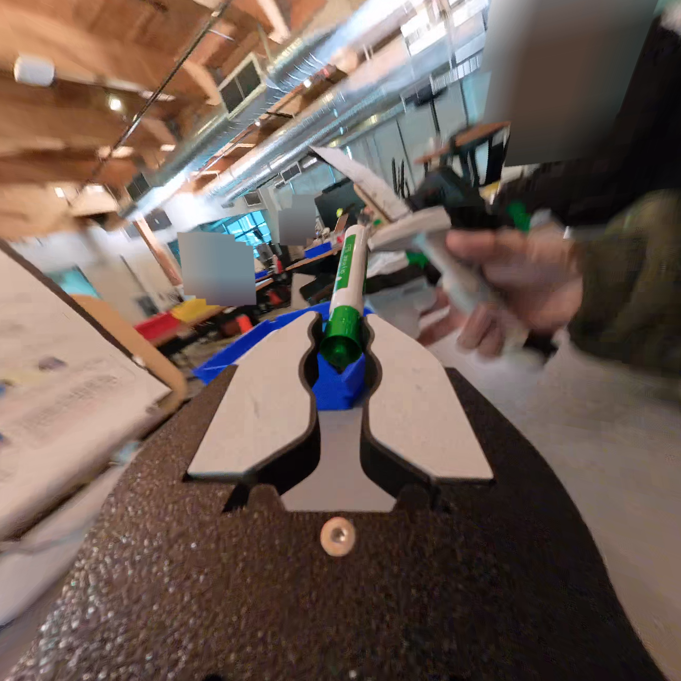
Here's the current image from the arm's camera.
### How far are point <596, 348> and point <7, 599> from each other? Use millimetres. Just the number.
646

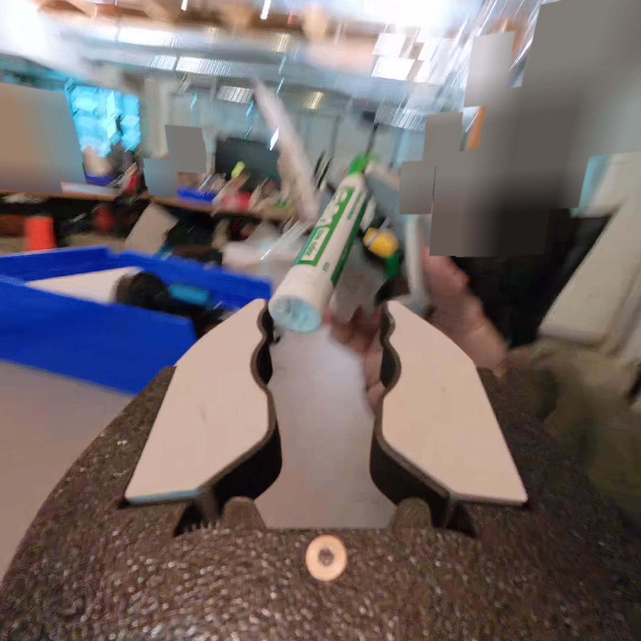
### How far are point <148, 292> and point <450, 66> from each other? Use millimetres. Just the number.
5674

